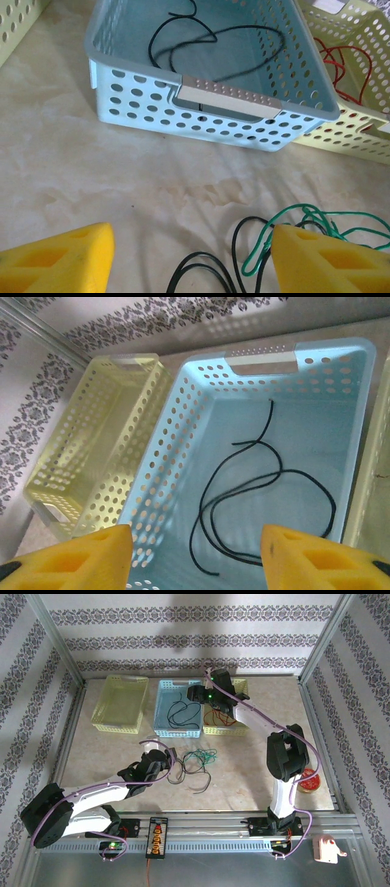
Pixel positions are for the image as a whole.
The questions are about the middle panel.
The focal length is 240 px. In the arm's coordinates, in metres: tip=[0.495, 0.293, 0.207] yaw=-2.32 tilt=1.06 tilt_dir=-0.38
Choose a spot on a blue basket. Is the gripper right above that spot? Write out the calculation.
Blue basket: pixel (183, 437)
Spot straight below the gripper: (301, 559)
Offset right in the image ~ -0.114 m
Offset up in the image ~ 0.153 m
Image right, in the arm's axes = (cos(yaw), sin(yaw)) = (cos(-2.32), sin(-2.32)) = (-0.681, -0.732)
Image up, in the arm's axes = (-sin(yaw), cos(yaw)) = (0.732, -0.681)
Move = offset right * image right + offset up * image up = -0.114 * (-0.681, -0.732) + 0.153 * (0.732, -0.681) = (0.190, -0.021) m
New position = tip + move = (0.495, 0.293) + (0.190, -0.021) = (0.685, 0.272) m
Distance to move = sqrt(0.190**2 + (-0.021)**2) = 0.191 m
Lined up (within 0.02 m)? 0.191 >= 0.02, so no
